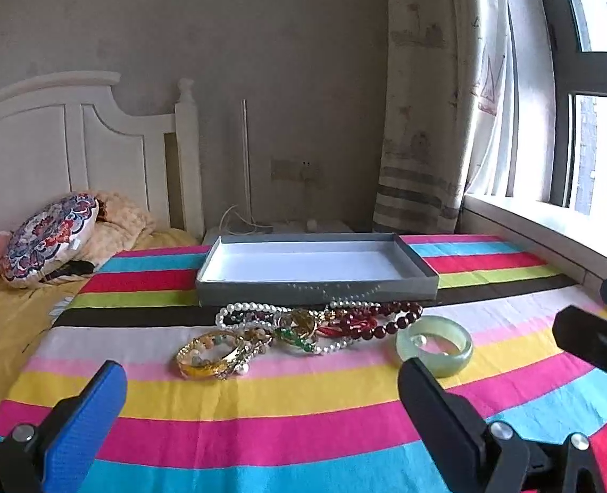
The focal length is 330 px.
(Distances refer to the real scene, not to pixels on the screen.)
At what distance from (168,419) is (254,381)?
77mm

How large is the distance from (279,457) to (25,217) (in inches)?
54.93

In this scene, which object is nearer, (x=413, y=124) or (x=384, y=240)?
(x=384, y=240)

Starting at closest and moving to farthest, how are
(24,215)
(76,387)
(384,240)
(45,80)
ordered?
(76,387), (384,240), (45,80), (24,215)

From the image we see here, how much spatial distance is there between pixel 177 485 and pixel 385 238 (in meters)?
0.465

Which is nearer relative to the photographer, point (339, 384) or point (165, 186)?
point (339, 384)

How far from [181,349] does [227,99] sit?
99.9cm

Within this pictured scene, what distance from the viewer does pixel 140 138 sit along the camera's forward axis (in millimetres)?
1013

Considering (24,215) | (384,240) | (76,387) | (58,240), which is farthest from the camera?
(24,215)

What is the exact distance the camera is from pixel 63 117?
91.2 cm

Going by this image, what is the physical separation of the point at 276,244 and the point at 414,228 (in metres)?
0.572

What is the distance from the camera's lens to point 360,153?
1.204 metres

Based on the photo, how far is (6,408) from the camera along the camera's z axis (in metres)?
0.170

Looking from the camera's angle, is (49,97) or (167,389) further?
(49,97)

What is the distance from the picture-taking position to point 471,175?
0.757 metres

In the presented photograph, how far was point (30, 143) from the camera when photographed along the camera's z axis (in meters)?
0.903

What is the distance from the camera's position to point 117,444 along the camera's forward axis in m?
0.172

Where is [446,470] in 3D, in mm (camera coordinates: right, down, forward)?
(42, 60, 69)

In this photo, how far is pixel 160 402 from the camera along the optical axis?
21.8 centimetres

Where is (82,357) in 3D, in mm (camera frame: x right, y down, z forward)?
(-215, 107, 255)

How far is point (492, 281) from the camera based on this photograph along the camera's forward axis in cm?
43.8

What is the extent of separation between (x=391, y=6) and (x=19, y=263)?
1.391 m

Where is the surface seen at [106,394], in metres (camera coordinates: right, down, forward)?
(-0.062, 0.047, 0.084)
